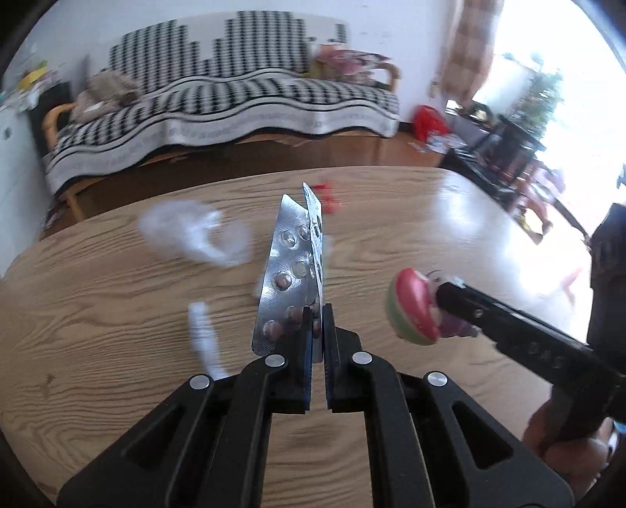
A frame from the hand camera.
point (x=469, y=350) depth = 22.1 centimeters
point (x=355, y=403) observed depth = 6.4 centimeters
camera depth of point (x=504, y=157) = 108.9 centimeters
point (x=128, y=194) depth = 103.4 centimeters
point (x=471, y=94) z-depth = 155.4 centimeters
camera-to-point (x=386, y=132) distance = 106.6 centimeters
Euclidean distance point (x=471, y=94) to point (x=386, y=132) = 155.2 centimeters
sensor-to-point (x=412, y=95) distance = 175.9 centimeters
